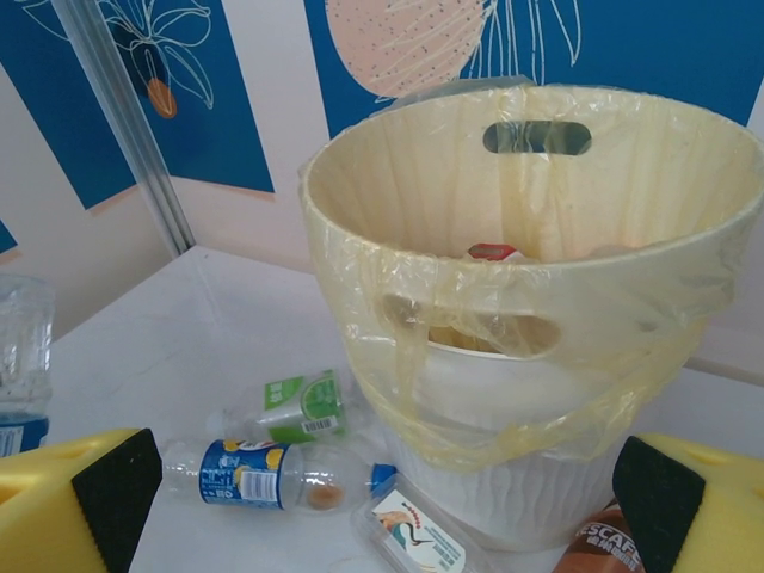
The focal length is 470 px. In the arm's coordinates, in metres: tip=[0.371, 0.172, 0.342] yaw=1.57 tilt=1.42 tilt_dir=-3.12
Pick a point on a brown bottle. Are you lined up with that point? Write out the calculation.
Brown bottle: at (603, 552)
Spot straight below the gripper: below the image
Gap right in the image ≈ 0.120 m
Gap up in the image ≈ 0.098 m
Image right, in the arm's axes = (cos(yaw), sin(yaw)) = (cos(1.57), sin(1.57)) = (0.001, 1.000)
Image up, in the arm's axes = (-sin(yaw), cos(yaw)) = (-1.000, 0.001)
Move = gap right · image right + gap up · image up = 0.120 · (0.001, 1.000) + 0.098 · (-1.000, 0.001) = (-0.098, 0.120) m
Target = tip + move = (0.371, 0.172) + (-0.098, 0.120) = (0.273, 0.292) m
Length of the move = √((-0.098)² + 0.120²) = 0.155 m
Lined up (within 0.02 m)? 0.155 ≥ 0.02, so no
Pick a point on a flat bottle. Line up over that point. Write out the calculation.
Flat bottle: at (412, 537)
Spot straight below the gripper: below the image
Gap right in the image ≈ -0.011 m
Gap up in the image ≈ 0.115 m
Image right, in the arm's axes = (cos(yaw), sin(yaw)) = (cos(1.57), sin(1.57)) = (0.001, 1.000)
Image up, in the arm's axes = (-sin(yaw), cos(yaw)) = (-1.000, 0.001)
Move = gap right · image right + gap up · image up = -0.011 · (0.001, 1.000) + 0.115 · (-1.000, 0.001) = (-0.115, -0.011) m
Target = tip + move = (0.371, 0.172) + (-0.115, -0.011) = (0.256, 0.161) m
Length of the move = √((-0.115)² + (-0.011)²) = 0.116 m
Already lined up (within 0.02 m)? 0.116 ≥ 0.02, so no
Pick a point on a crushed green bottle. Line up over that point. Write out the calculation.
Crushed green bottle: at (299, 405)
Spot straight below the gripper: below the image
Gap right in the image ≈ -0.116 m
Gap up in the image ≈ 0.249 m
Image right, in the arm's axes = (cos(yaw), sin(yaw)) = (cos(1.57), sin(1.57)) = (0.001, 1.000)
Image up, in the arm's axes = (-sin(yaw), cos(yaw)) = (-1.000, 0.001)
Move = gap right · image right + gap up · image up = -0.116 · (0.001, 1.000) + 0.249 · (-1.000, 0.001) = (-0.249, -0.116) m
Target = tip + move = (0.371, 0.172) + (-0.249, -0.116) = (0.122, 0.056) m
Length of the move = √((-0.249)² + (-0.116)²) = 0.275 m
Already lined up (within 0.02 m)? 0.275 ≥ 0.02, so no
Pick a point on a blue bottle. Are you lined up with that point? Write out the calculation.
Blue bottle: at (257, 472)
Spot straight below the gripper: below the image
Gap right in the image ≈ -0.142 m
Gap up in the image ≈ 0.177 m
Image right, in the arm's axes = (cos(yaw), sin(yaw)) = (cos(1.57), sin(1.57)) = (0.001, 1.000)
Image up, in the arm's axes = (-sin(yaw), cos(yaw)) = (-1.000, 0.001)
Move = gap right · image right + gap up · image up = -0.142 · (0.001, 1.000) + 0.177 · (-1.000, 0.001) = (-0.177, -0.142) m
Target = tip + move = (0.371, 0.172) + (-0.177, -0.142) = (0.194, 0.030) m
Length of the move = √((-0.177)² + (-0.142)²) = 0.227 m
Lined up (within 0.02 m)? 0.227 ≥ 0.02, so no
